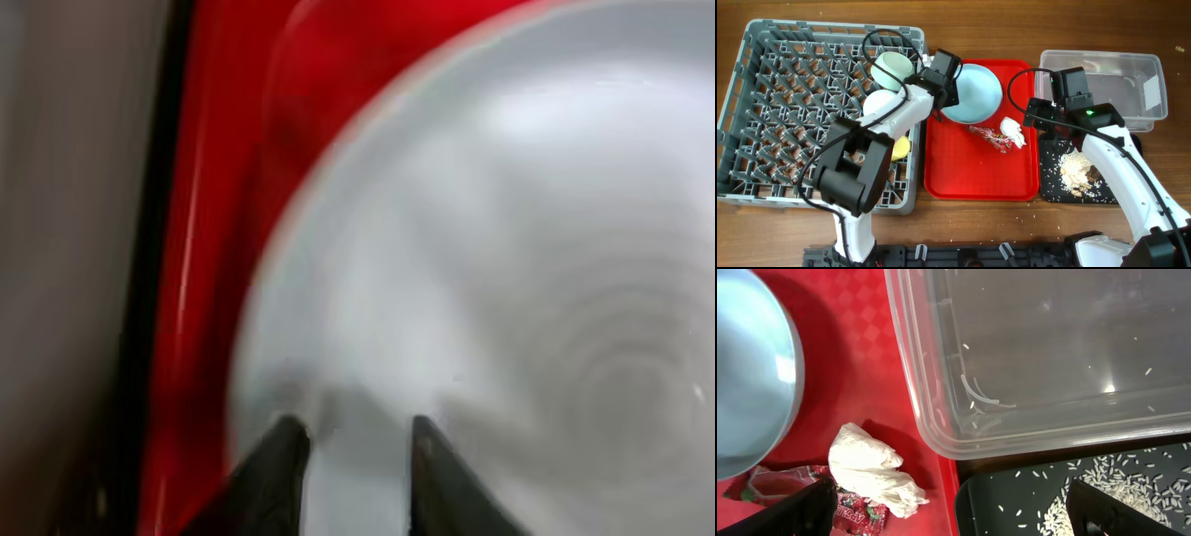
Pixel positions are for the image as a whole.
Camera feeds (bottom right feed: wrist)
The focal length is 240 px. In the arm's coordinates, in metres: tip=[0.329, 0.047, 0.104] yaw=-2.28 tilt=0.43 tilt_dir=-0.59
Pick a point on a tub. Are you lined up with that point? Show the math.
Tub: at (917, 380)
Spot straight below the gripper: (958, 444)
Gap right in the image ~ -0.017 m
Gap up in the image ~ 0.044 m
Image right, in the arm's axes = (cos(yaw), sin(yaw)) = (cos(-2.28), sin(-2.28)) = (-0.651, -0.759)
Image up, in the arm's axes = (-sin(yaw), cos(yaw)) = (0.759, -0.651)
Move = gap right * image right + gap up * image up = -0.017 * (-0.651, -0.759) + 0.044 * (0.759, -0.651) = (0.044, -0.016) m
Target = tip + move = (0.329, 0.047) + (0.044, -0.016) = (0.373, 0.031) m
Length of the move = sqrt(0.044**2 + (-0.016)**2) = 0.047 m
Lined up (within 0.02 m)? 0.047 >= 0.02, so no
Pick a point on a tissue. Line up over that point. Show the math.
Tissue: at (868, 467)
Spot straight below the gripper: (958, 444)
Gap right in the image ~ -0.066 m
Gap up in the image ~ -0.015 m
Image right, in the arm's axes = (cos(yaw), sin(yaw)) = (cos(-2.28), sin(-2.28)) = (-0.651, -0.759)
Image up, in the arm's axes = (-sin(yaw), cos(yaw)) = (0.759, -0.651)
Move = gap right * image right + gap up * image up = -0.066 * (-0.651, -0.759) + (-0.015) * (0.759, -0.651) = (0.032, 0.060) m
Target = tip + move = (0.329, 0.047) + (0.032, 0.060) = (0.361, 0.107) m
Length of the move = sqrt(0.032**2 + 0.060**2) = 0.068 m
Already lined up (within 0.02 m)? 0.068 >= 0.02, so no
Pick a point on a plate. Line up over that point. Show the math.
Plate: at (747, 373)
Spot straight below the gripper: (958, 444)
Gap right in the image ~ -0.193 m
Gap up in the image ~ 0.059 m
Image right, in the arm's axes = (cos(yaw), sin(yaw)) = (cos(-2.28), sin(-2.28)) = (-0.651, -0.759)
Image up, in the arm's axes = (-sin(yaw), cos(yaw)) = (0.759, -0.651)
Move = gap right * image right + gap up * image up = -0.193 * (-0.651, -0.759) + 0.059 * (0.759, -0.651) = (0.170, 0.108) m
Target = tip + move = (0.329, 0.047) + (0.170, 0.108) = (0.499, 0.155) m
Length of the move = sqrt(0.170**2 + 0.108**2) = 0.201 m
Already lined up (within 0.02 m)? 0.201 >= 0.02, so no
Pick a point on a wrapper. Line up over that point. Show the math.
Wrapper: at (781, 484)
Spot straight below the gripper: (958, 444)
Gap right in the image ~ -0.156 m
Gap up in the image ~ -0.039 m
Image right, in the arm's axes = (cos(yaw), sin(yaw)) = (cos(-2.28), sin(-2.28)) = (-0.651, -0.759)
Image up, in the arm's axes = (-sin(yaw), cos(yaw)) = (0.759, -0.651)
Move = gap right * image right + gap up * image up = -0.156 * (-0.651, -0.759) + (-0.039) * (0.759, -0.651) = (0.072, 0.144) m
Target = tip + move = (0.329, 0.047) + (0.072, 0.144) = (0.401, 0.191) m
Length of the move = sqrt(0.072**2 + 0.144**2) = 0.161 m
Already lined up (within 0.02 m)? 0.161 >= 0.02, so no
